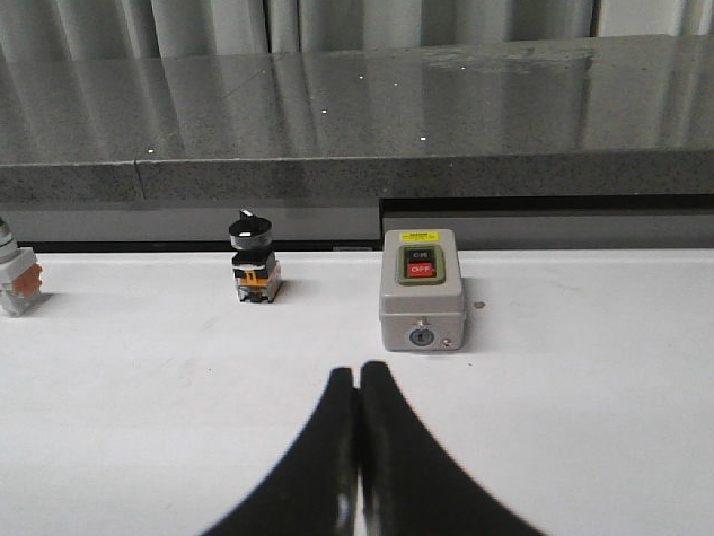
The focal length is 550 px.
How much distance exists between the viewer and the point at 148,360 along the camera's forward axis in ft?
1.347

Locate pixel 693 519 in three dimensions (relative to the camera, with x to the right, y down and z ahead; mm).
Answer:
(164, 123, 277)

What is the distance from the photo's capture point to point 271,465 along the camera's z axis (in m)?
0.323

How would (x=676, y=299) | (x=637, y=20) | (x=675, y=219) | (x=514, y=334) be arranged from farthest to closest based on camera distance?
1. (x=637, y=20)
2. (x=675, y=219)
3. (x=676, y=299)
4. (x=514, y=334)

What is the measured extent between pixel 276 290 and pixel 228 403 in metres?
0.134

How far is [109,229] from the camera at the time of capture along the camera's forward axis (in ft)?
1.837

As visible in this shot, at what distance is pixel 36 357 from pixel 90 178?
6.98 inches

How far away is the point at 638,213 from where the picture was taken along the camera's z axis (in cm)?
49.7

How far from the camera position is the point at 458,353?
39.5cm

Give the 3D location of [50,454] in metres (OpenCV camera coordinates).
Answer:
(-0.183, 0.111, 0.336)

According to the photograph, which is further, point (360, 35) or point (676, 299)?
point (360, 35)

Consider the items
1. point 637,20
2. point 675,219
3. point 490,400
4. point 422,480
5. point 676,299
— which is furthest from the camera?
point 637,20

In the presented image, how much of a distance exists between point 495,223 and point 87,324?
0.364 metres

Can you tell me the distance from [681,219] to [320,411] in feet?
1.651

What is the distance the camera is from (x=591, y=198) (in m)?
0.496

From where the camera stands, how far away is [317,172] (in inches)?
19.34

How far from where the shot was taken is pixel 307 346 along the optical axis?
0.415 m

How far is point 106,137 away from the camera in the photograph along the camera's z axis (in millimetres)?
583

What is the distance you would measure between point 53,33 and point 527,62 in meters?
0.929

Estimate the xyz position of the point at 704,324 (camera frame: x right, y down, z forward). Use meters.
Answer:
(0.253, 0.041, 0.411)

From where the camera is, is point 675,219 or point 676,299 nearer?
point 676,299

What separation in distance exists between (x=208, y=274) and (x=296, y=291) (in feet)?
0.307

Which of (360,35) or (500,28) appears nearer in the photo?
(500,28)
